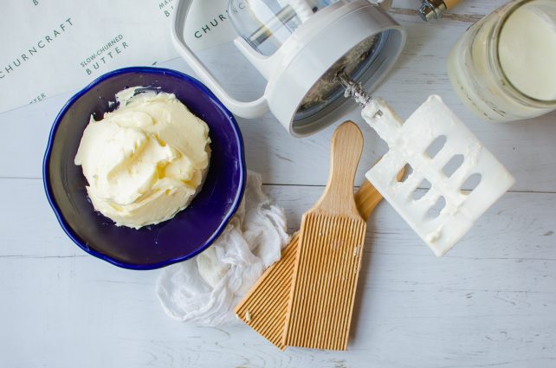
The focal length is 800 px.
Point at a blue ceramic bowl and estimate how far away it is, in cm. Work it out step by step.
Position in the image: (162, 234)
Opposite edges: (44, 168), (243, 184)
Size in the image = √((243 − 44)² + (184 − 168)²) = 200 px
Real size ≈ 17.8 cm
Distance from the camera = focal length × real size / size in the image = 800 × 17.8 / 200 = 71.2 cm
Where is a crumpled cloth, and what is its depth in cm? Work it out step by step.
Position in the image: (227, 263)
Opposite edges: (177, 319), (277, 206)
Size in the image = √((277 − 177)² + (319 − 206)²) = 151 px
Real size ≈ 14.0 cm
Distance from the camera = focal length × real size / size in the image = 800 × 14.0 / 151 = 74.2 cm
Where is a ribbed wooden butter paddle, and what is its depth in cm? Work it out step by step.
Position in the image: (329, 255)
Opposite edges: (313, 346), (350, 123)
Size in the image = √((350 − 313)² + (346 − 123)²) = 226 px
Real size ≈ 21.0 cm
Distance from the camera = focal length × real size / size in the image = 800 × 21.0 / 226 = 74.3 cm
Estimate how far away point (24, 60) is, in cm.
74.1
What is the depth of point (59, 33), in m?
0.740
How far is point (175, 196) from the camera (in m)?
0.694
